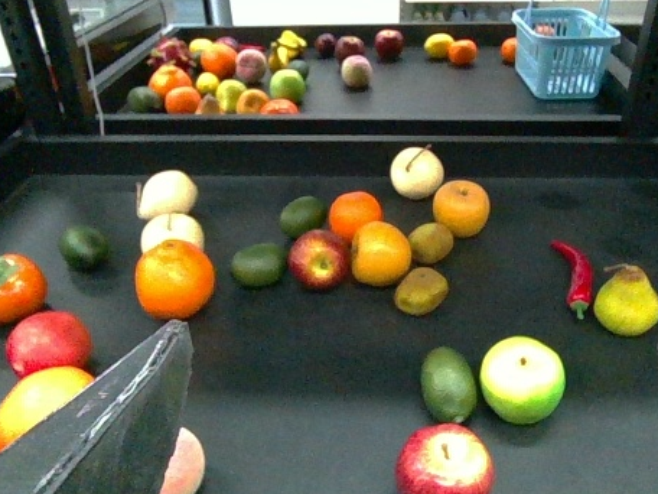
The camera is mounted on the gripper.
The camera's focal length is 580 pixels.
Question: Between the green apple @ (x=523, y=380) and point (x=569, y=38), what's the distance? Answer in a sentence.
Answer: It comes to 104.1 cm.

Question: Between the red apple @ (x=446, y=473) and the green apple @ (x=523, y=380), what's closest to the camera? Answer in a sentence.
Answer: That's the red apple.

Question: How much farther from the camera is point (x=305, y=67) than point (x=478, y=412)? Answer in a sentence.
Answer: Point (x=305, y=67) sits 99.3 cm further back.

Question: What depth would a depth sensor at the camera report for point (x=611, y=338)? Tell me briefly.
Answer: 67.0 cm.

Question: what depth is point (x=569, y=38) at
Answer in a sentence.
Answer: The camera is 129.9 cm from point (x=569, y=38).

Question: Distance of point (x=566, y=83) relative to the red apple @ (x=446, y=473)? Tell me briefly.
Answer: ~117.2 cm

